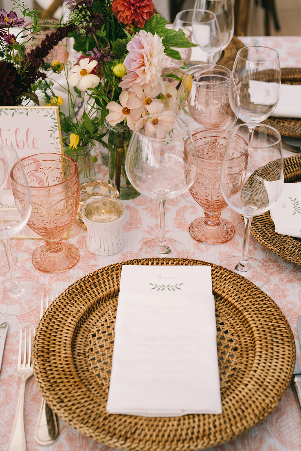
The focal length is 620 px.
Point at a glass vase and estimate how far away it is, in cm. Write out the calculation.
Position in the image: (119, 159)
Opposite edges: (115, 125), (124, 198)
Span in pixels = sqrt((124 - 115)^2 + (198 - 125)^2) = 74 px
Actual span: about 11.9 cm
Distance from the camera = focal length * actual span / span in pixels = 620 * 11.9 / 74 = 99.7 cm
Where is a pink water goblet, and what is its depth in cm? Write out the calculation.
Position in the image: (51, 207)
Opposite edges: (46, 153), (57, 271)
Span in pixels = sqrt((57 - 46)^2 + (271 - 153)^2) = 119 px
Actual span: about 17.3 cm
Distance from the camera = focal length * actual span / span in pixels = 620 * 17.3 / 119 = 90.1 cm
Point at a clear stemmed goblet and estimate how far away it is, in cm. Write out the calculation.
Position in the image: (251, 186)
Opposite edges: (247, 278), (255, 124)
Span in pixels = sqrt((255 - 247)^2 + (278 - 124)^2) = 154 px
Actual span: about 20.6 cm
Distance from the camera = focal length * actual span / span in pixels = 620 * 20.6 / 154 = 82.9 cm
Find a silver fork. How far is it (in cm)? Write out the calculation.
Position in the image: (47, 413)
Opposite edges: (47, 296), (47, 444)
Span in pixels = 444 - 296 = 148 px
Actual span: about 17.1 cm
Distance from the camera = focal length * actual span / span in pixels = 620 * 17.1 / 148 = 71.6 cm
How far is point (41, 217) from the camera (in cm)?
87.9
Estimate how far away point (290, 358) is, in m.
0.73
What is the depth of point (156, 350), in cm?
74.5
